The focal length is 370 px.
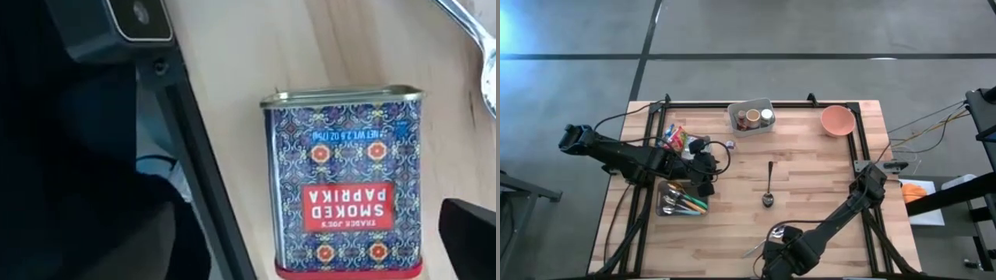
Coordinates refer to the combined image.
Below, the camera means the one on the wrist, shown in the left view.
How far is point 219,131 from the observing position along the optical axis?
0.204 metres

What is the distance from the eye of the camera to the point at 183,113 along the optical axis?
0.205 m

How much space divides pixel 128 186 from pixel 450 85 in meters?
0.181

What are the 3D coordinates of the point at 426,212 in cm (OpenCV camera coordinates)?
(9.4, 3.8, 18.8)

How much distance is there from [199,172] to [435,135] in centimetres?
12.6

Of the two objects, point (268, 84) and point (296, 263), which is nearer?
point (296, 263)

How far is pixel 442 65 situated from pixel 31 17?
0.700 ft

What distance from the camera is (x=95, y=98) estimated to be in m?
0.214

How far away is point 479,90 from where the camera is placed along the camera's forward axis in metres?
0.170

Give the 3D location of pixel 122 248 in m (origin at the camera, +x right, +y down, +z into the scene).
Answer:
(-0.026, 0.023, 0.079)

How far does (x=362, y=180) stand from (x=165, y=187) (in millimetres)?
119

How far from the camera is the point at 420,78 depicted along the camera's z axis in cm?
17.5

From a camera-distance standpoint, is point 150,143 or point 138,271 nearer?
point 138,271

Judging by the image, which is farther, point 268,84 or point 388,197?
point 268,84

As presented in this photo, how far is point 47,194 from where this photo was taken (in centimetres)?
22.0

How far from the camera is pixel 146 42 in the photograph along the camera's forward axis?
0.537 ft

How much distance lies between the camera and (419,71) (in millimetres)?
174
